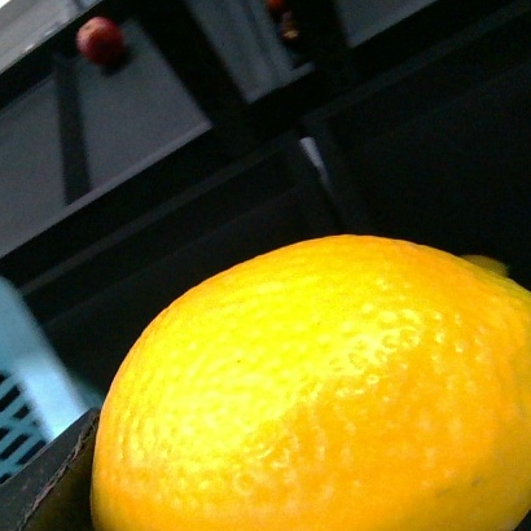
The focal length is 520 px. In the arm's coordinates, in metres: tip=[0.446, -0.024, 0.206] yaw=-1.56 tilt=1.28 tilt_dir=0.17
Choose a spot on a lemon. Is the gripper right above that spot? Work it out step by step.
Lemon: pixel (336, 420)
Where the gripper would land: (301, 428)
Offset right in the picture ≈ 0.017 m
Offset up in the picture ≈ -0.017 m
Picture right, in the arm's axes = (cos(yaw), sin(yaw)) = (cos(-1.56), sin(-1.56)) = (0.011, -1.000)
Picture up, in the arm's axes = (-sin(yaw), cos(yaw)) = (1.000, 0.011)
Move = offset right × picture right + offset up × picture up = 0.017 × (0.011, -1.000) + (-0.017) × (1.000, 0.011) = (-0.017, -0.017) m
Goal = tip + move = (0.446, -0.024) + (-0.017, -0.017) = (0.429, -0.041) m
Length of the move = √((-0.017)² + (-0.017)²) = 0.024 m
Lined up (within 0.02 m)? 0.024 ≥ 0.02, so no
